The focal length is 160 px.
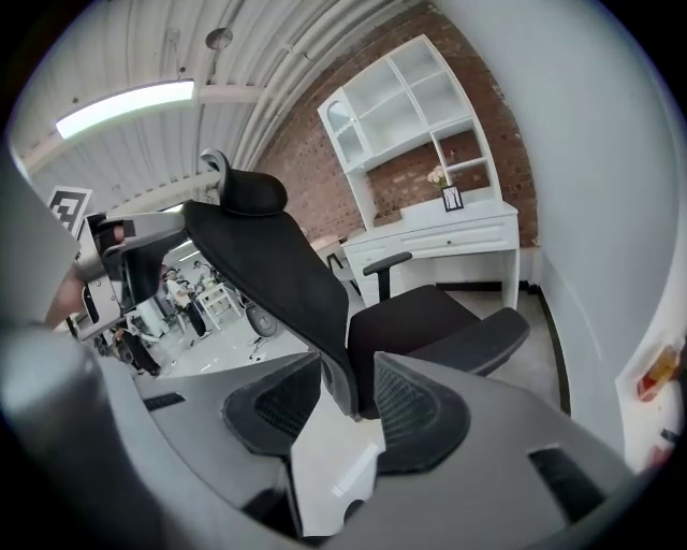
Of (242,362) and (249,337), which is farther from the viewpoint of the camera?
(249,337)

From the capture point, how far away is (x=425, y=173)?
1.102 meters

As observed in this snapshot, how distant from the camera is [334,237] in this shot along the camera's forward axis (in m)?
1.989

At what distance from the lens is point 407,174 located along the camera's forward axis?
1.197 m

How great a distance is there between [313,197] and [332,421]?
226.3 cm

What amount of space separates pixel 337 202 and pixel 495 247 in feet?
5.312

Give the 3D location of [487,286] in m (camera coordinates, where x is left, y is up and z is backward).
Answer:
(-1.219, -0.120, -1.133)

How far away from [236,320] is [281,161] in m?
3.016

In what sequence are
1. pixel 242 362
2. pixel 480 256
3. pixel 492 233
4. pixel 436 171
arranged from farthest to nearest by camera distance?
1. pixel 242 362
2. pixel 480 256
3. pixel 436 171
4. pixel 492 233

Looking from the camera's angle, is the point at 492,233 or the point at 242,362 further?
the point at 242,362

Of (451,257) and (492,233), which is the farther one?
(451,257)

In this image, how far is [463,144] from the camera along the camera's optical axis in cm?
82.0

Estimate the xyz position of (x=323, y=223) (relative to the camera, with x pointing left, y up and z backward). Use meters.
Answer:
(0.301, 0.649, -2.109)

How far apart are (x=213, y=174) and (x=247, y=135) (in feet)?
4.877

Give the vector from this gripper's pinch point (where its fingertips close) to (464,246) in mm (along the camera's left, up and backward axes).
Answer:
(-544, 171, -533)

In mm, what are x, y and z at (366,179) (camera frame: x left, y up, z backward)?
(-192, 870, -1400)

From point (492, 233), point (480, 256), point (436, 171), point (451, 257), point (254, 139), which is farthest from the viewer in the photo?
point (254, 139)

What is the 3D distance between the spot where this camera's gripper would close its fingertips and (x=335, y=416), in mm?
1086

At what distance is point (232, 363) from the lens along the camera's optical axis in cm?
154.0

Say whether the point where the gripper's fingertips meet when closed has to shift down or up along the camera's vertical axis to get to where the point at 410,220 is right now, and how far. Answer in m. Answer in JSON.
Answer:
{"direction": "up", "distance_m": 0.408}

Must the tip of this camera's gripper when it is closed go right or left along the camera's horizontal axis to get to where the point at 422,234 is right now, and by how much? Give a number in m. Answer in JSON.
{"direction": "right", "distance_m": 0.384}

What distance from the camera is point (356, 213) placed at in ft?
5.609

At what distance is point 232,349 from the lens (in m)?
1.842

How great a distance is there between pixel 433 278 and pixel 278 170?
2576 mm

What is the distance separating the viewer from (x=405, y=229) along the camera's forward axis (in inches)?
33.58

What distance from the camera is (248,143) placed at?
1847mm

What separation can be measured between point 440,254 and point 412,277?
0.329 m
